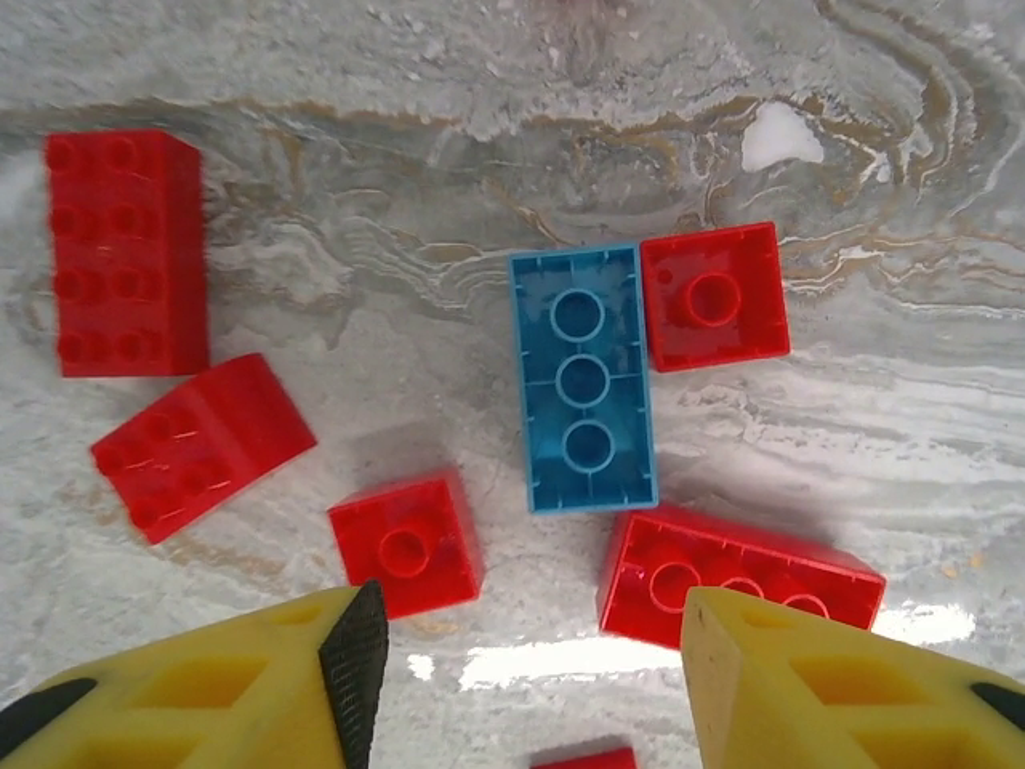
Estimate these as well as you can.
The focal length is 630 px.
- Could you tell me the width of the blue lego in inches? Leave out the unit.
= 1.2
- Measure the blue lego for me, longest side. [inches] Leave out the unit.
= 2.5
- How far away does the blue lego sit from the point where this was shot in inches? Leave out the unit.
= 6.1
